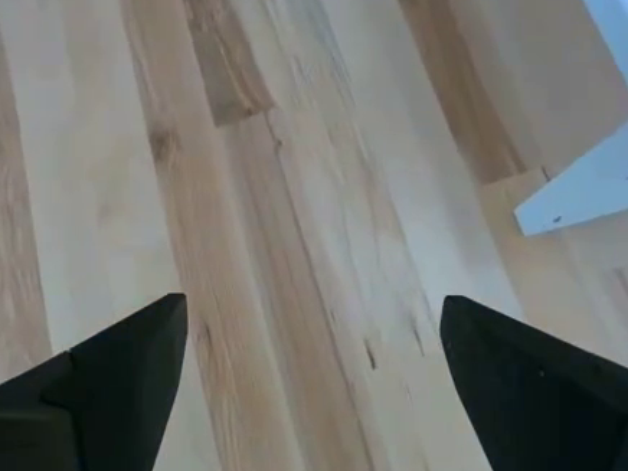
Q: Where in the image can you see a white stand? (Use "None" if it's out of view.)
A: [621, 136]
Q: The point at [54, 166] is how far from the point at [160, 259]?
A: 3.9 inches
